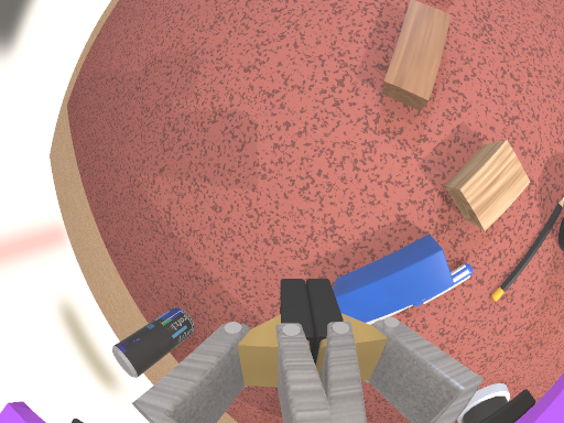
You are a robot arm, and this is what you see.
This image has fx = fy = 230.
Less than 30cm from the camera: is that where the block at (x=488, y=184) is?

yes

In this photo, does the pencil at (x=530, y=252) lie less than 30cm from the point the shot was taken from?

yes

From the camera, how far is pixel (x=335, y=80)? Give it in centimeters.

approximately 18.2cm

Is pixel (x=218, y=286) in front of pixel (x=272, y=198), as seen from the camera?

no

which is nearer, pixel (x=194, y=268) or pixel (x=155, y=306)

pixel (x=194, y=268)

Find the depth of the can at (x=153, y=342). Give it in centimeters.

approximately 23.7cm

